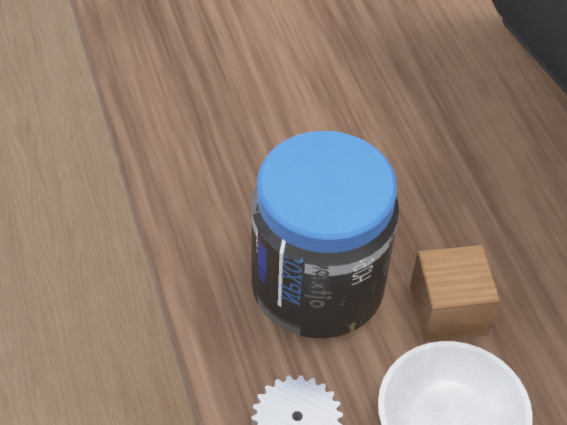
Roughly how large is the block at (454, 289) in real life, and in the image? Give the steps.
Actual size ≈ 4.9 cm
Endpoints: (450, 248), (459, 337)
Size in pixels = √((459 - 450)² + (337 - 248)²) = 89 px
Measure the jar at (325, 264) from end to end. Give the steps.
Actual size ≈ 11.2 cm
Endpoints: (325, 131), (325, 337)
Size in pixels = 337 - 131 = 206 px
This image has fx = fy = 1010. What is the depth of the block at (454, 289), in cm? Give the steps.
Depth = focal length × actual size / size in pixels = 1010 × 4.9 / 89 = 55.6 cm
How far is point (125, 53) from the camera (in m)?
0.68
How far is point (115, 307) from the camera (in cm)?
127.9
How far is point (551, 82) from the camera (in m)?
0.67
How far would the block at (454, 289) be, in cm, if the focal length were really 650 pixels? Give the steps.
Depth = focal length × actual size / size in pixels = 650 × 4.9 / 89 = 35.8 cm
